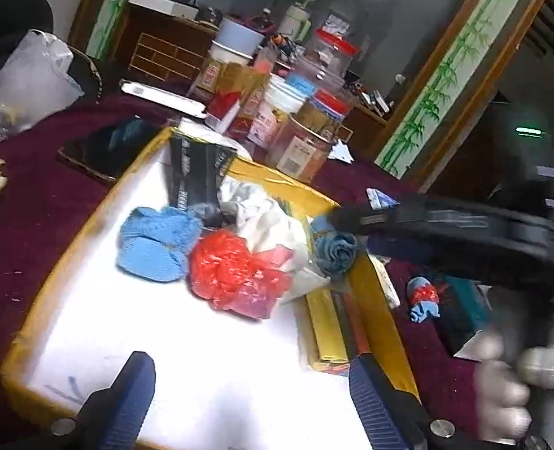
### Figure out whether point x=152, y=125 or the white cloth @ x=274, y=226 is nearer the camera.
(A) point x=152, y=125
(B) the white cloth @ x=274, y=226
(B) the white cloth @ x=274, y=226

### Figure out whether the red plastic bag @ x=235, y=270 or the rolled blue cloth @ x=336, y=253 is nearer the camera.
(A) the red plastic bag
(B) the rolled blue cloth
(A) the red plastic bag

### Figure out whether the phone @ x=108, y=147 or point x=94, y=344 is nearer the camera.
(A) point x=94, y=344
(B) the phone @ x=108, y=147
(A) point x=94, y=344

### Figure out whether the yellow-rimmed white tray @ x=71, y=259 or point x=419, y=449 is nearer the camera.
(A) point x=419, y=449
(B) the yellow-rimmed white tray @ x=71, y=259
(A) point x=419, y=449

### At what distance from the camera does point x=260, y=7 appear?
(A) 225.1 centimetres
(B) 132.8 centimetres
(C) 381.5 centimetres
(B) 132.8 centimetres

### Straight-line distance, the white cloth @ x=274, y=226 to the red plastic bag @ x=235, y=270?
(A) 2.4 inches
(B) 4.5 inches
(A) 2.4 inches

